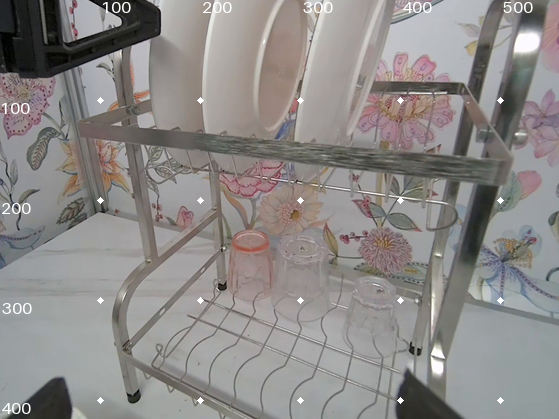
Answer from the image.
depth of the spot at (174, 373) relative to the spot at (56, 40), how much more 0.266 m
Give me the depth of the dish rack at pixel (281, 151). 0.208 m
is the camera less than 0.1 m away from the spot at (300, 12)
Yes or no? no
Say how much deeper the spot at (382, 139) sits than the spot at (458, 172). 0.431 m
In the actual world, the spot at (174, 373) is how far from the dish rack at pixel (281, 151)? 0.365 m
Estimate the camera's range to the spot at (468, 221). 0.250 m
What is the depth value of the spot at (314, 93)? 0.216 m
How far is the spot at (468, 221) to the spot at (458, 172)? 0.086 m
